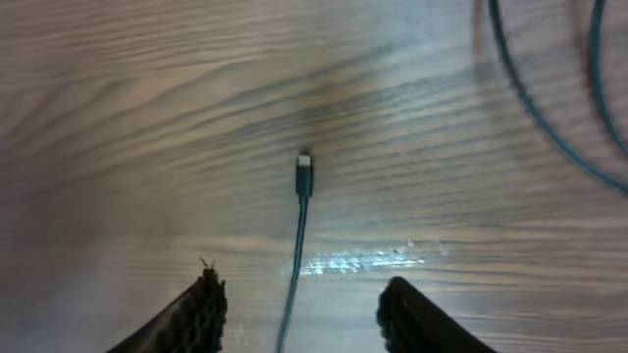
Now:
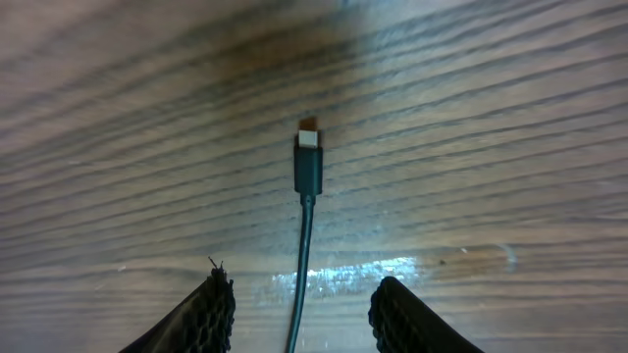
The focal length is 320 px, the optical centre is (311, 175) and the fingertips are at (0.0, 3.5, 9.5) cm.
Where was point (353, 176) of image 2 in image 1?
[333, 187]
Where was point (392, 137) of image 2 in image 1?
[358, 162]
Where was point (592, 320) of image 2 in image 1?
[508, 304]
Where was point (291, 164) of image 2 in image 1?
[294, 176]
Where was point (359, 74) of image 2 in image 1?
[337, 122]
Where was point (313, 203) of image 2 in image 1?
[307, 204]
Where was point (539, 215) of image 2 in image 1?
[459, 220]
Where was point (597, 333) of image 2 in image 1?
[511, 316]
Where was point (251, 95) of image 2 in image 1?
[270, 133]
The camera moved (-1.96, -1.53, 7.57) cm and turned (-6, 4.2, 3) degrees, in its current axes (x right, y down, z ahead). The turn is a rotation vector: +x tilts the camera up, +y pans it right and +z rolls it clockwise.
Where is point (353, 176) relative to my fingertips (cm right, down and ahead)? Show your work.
Same point in image 1: (333, 187)
Lens distortion: small
Corrected for the turn = (333, 187) rotated by (6, -4.2, -3) degrees = (309, 153)
Shift in x = 309 − 353 = -44 px
Pixels from centre = 309 − 311 = -2 px
Depth = (focal length × move right − pixels from centre × move ahead) / shift = (320 × (-1.96) − (-2) × 7.57) / (-44) = (-627.2 − (-15.14)) / (-44) = -612.06 / (-44) = 13.9 cm
Right of the camera = (x − centre x) × depth / focal length = (353 − 311) × 13.9 / 320 = 1.8 cm
Down from the camera = (y − centre y) × depth / focal length = (176 − 175) × 13.9 / 320 = 0.0 cm
Offset = (right, down, depth) − fingertips = (1.8, 0.0, 13.9) − (0.0, 3.5, 9.5) = (1.8, -3.5, 4.4) cm
If I closed now, would that point be between the fingertips? no
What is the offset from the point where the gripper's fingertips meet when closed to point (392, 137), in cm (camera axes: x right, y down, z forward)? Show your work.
Same point in image 1: (358, 162)
Lens distortion: small
Corrected for the turn = (358, 162) rotated by (6, -4.2, -3) degrees = (333, 127)
Shift in x = 333 − 392 = -59 px
Pixels from centre = 333 − 311 = 22 px
Depth = (focal length × move right − pixels from centre × move ahead) / shift = (320 × (-1.96) − 22 × 7.57) / (-59) = (-627.2 − 166.54) / (-59) = -793.74 / (-59) = 13.5 cm
Right of the camera = (x − centre x) × depth / focal length = (392 − 311) × 13.5 / 320 = 3.4 cm
Down from the camera = (y − centre y) × depth / focal length = (137 − 175) × 13.5 / 320 = -1.6 cm
Offset = (right, down, depth) − fingertips = (3.4, -1.6, 13.5) − (0.0, 3.5, 9.5) = (3.4, -5.1, 4.0) cm
If I closed now, would that point be between the fingertips? no
